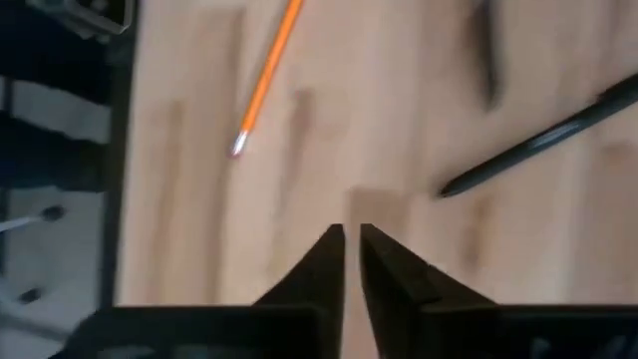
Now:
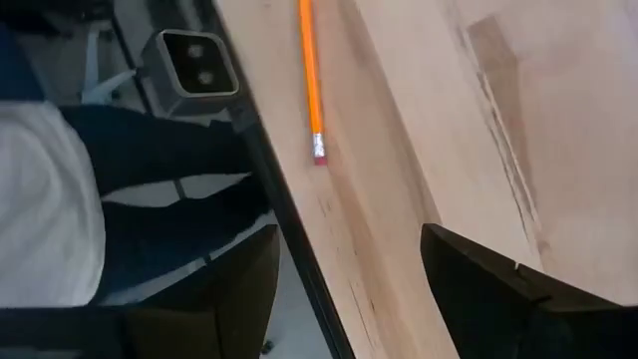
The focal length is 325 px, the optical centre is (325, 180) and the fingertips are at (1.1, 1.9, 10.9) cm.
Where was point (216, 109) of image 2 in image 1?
[100, 31]
